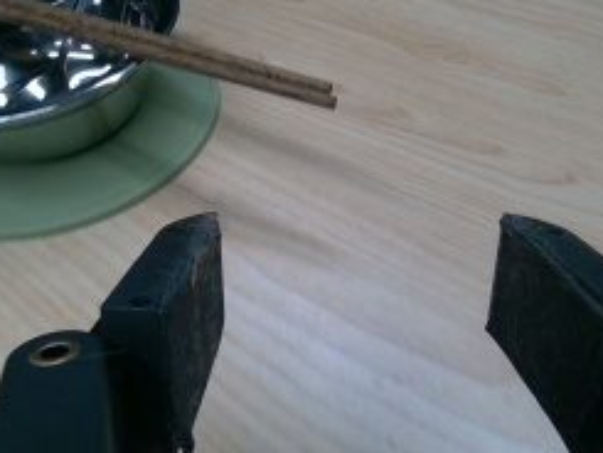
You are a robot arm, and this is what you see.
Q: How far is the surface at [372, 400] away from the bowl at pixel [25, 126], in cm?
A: The distance is about 16.3 cm.
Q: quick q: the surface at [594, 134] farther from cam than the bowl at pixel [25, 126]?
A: Yep
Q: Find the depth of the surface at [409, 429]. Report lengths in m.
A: Its depth is about 0.165 m.
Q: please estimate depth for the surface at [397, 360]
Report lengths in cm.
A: Its depth is about 18.0 cm.
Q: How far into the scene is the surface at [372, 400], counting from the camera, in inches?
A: 6.7 in, roughly.
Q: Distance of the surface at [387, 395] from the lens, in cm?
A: 17.2 cm, roughly.
